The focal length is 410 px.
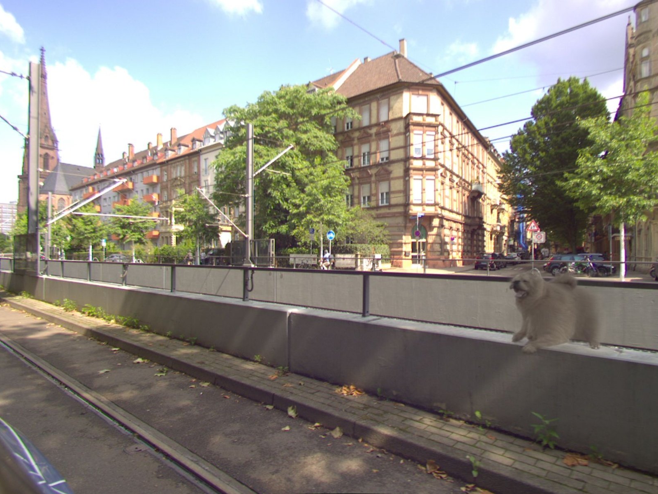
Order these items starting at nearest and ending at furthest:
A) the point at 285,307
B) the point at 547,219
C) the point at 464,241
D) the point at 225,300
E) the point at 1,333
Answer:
the point at 1,333 < the point at 285,307 < the point at 225,300 < the point at 547,219 < the point at 464,241

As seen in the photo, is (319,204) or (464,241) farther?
(464,241)

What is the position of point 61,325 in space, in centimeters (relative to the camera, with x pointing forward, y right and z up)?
(838, -528, -150)

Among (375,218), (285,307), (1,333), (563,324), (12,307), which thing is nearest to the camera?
(1,333)

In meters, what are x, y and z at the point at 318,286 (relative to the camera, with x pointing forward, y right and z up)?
(15.41, -0.36, -1.45)

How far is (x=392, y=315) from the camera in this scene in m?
13.1

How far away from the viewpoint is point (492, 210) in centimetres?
5849

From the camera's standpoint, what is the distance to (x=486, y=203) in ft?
184

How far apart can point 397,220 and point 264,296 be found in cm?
2026

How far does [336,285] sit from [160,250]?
53656 millimetres

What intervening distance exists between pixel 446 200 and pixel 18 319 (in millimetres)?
34191

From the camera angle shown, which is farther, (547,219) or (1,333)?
(547,219)

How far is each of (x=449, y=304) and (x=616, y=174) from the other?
10700 millimetres

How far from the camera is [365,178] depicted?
3805 centimetres

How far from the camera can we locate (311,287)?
15.6 meters

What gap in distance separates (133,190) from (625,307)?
76.9m

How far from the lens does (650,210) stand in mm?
15704

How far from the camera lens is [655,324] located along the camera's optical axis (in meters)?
8.43

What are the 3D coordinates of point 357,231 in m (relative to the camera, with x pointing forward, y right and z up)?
(33.31, 2.32, 1.26)

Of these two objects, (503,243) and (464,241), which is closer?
(464,241)

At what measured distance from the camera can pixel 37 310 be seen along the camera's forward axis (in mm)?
10558

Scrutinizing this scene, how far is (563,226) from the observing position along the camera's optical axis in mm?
40627

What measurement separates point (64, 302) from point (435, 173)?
2977cm
